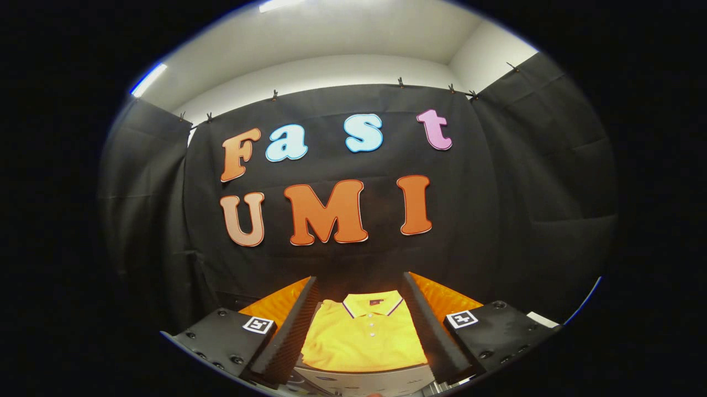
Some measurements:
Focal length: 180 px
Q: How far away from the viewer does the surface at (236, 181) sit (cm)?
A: Somewhere near 84.9 centimetres.
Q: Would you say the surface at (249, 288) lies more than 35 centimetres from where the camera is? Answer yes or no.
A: Yes
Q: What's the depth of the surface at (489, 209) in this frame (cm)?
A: About 87.9 centimetres.
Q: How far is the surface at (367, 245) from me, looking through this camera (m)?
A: It's 0.862 metres away.
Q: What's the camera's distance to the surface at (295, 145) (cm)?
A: About 86.8 centimetres.
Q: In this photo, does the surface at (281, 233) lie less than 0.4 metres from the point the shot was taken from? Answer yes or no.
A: No
